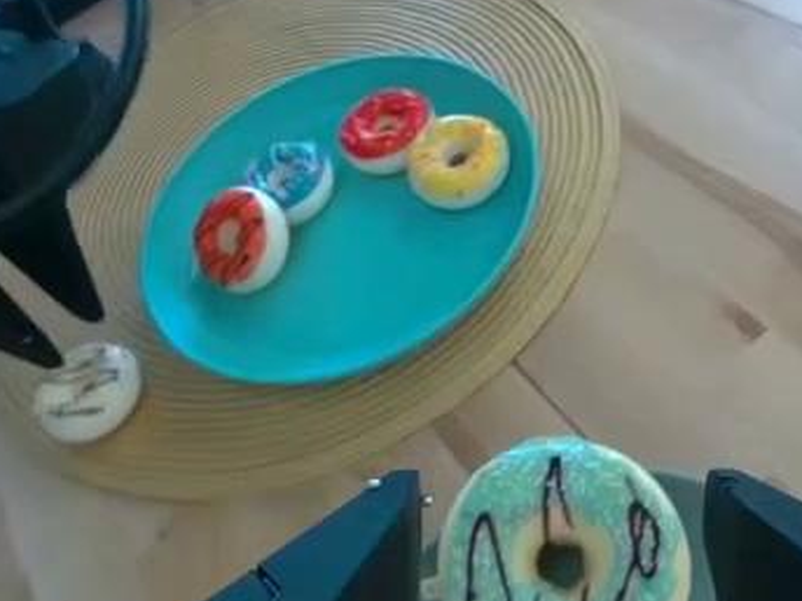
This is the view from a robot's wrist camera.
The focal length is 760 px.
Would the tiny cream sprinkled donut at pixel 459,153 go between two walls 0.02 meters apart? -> Nope
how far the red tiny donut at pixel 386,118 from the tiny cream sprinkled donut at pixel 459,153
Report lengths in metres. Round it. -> 0.06 meters
